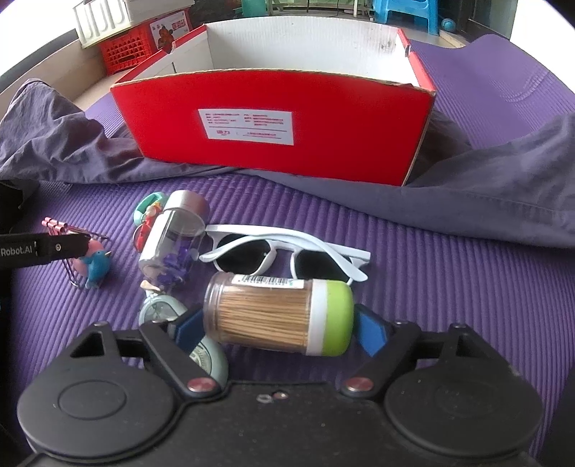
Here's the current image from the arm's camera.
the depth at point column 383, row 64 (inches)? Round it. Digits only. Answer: 11
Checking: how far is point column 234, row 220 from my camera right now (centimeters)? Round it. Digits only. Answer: 22
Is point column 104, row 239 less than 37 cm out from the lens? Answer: Yes.
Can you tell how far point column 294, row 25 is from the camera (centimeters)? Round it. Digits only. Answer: 27
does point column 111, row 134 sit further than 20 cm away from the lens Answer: Yes.
